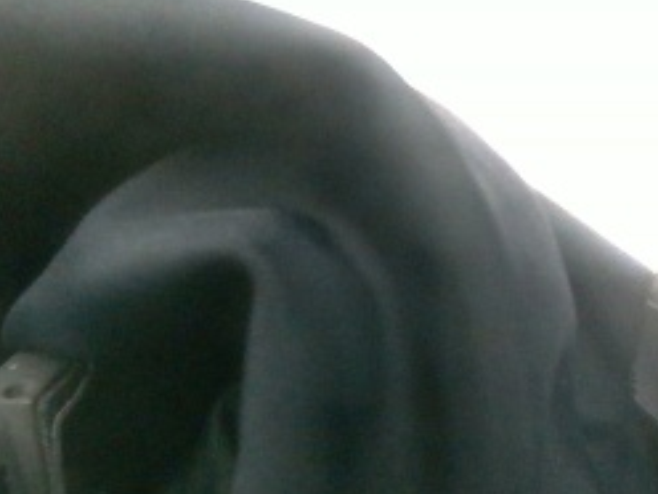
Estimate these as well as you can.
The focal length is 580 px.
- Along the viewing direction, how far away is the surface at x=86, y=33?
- It's about 9.1cm away.
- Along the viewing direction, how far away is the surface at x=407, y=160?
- It's about 8.2cm away.
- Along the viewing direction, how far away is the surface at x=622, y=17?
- It's about 22.1cm away.
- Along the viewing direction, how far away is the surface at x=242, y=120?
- It's about 9.0cm away.
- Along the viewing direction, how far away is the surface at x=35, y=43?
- It's about 9.3cm away.
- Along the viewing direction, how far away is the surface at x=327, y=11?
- It's about 20.7cm away.
